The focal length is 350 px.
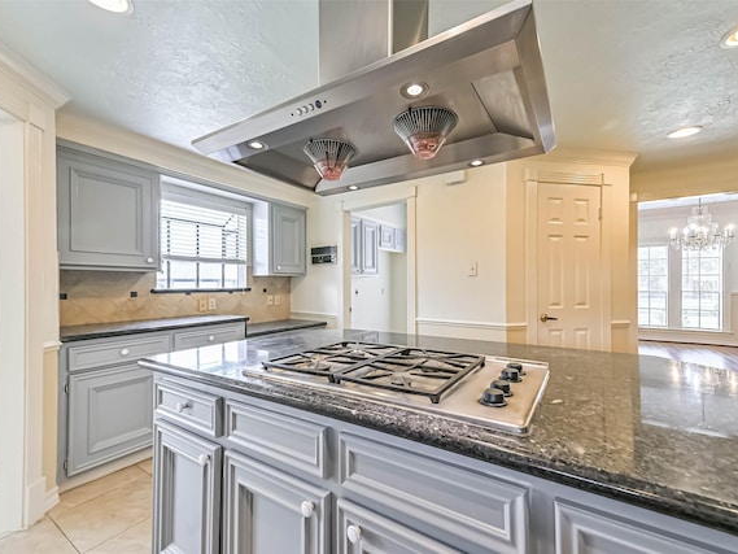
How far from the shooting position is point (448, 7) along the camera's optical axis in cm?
139

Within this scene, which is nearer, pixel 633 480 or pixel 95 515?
pixel 633 480

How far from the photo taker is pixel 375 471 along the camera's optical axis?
0.88 m

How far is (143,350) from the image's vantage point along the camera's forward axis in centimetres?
247

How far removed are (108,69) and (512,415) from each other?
240cm

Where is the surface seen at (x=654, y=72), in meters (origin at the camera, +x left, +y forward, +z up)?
(-1.49, 1.81, 1.07)

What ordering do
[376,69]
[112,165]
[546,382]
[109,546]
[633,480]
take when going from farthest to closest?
1. [112,165]
2. [109,546]
3. [546,382]
4. [376,69]
5. [633,480]

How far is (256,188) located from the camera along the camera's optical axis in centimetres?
354

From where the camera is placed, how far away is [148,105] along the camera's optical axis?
2205 mm

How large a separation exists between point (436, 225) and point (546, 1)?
6.44 feet

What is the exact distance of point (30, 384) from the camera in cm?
189

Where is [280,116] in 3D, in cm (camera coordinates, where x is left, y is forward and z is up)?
(25, 102, 46)

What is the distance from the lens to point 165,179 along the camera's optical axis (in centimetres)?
300

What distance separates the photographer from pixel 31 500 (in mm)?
1905

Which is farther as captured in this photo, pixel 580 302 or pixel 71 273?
pixel 580 302

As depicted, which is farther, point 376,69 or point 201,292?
point 201,292

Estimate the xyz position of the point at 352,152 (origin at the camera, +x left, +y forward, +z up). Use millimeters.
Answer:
(63, 1339, 470)

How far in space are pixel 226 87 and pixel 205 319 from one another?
177 centimetres

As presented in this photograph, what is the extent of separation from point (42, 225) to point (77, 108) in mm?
787

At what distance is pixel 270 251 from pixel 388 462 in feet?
10.1

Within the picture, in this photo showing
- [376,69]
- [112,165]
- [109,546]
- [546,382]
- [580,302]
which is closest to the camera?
[376,69]

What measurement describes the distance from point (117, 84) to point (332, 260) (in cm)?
232

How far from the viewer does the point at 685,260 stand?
22.9ft
